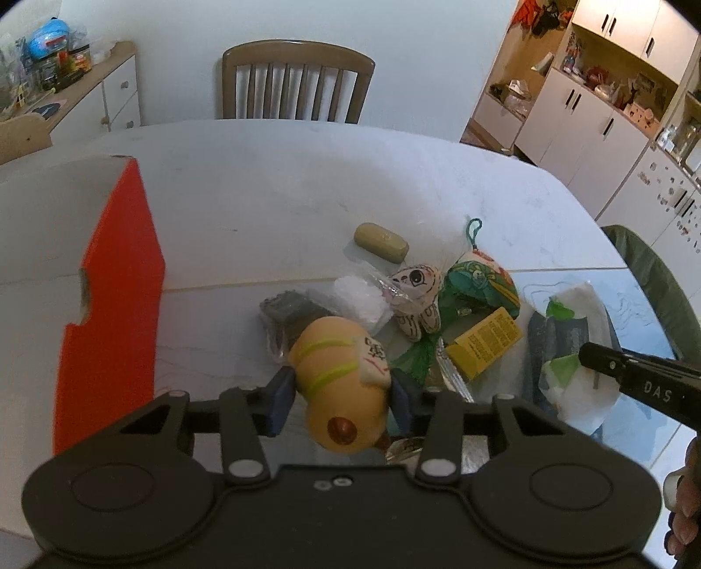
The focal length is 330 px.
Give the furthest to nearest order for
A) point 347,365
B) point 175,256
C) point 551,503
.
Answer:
point 175,256 > point 347,365 > point 551,503

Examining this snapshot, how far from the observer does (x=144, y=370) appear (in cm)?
17.6

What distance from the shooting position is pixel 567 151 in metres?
1.716

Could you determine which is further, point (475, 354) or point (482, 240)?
point (482, 240)

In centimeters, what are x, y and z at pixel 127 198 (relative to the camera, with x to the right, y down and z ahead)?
(-12.6, -5.8, 15.3)

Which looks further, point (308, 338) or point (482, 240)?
point (482, 240)

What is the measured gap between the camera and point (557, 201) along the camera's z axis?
48.0 centimetres

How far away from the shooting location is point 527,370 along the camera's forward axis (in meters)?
0.258

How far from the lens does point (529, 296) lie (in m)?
0.314

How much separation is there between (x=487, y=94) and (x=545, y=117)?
715 mm

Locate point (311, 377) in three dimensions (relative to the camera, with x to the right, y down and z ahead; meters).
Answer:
(-0.014, 0.034, 0.140)

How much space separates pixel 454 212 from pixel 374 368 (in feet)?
0.958

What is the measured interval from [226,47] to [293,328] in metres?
1.018

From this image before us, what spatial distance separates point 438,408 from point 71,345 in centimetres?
13.5

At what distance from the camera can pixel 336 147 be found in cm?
40.3

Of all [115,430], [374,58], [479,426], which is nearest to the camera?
[115,430]

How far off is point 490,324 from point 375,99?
3.569ft

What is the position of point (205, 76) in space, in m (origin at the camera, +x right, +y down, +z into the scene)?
(-0.445, -0.714, 0.803)

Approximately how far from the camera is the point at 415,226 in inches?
13.27

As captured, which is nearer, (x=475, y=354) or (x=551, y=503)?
(x=551, y=503)

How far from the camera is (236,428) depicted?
7.6 cm

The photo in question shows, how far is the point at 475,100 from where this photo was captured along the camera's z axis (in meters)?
1.090
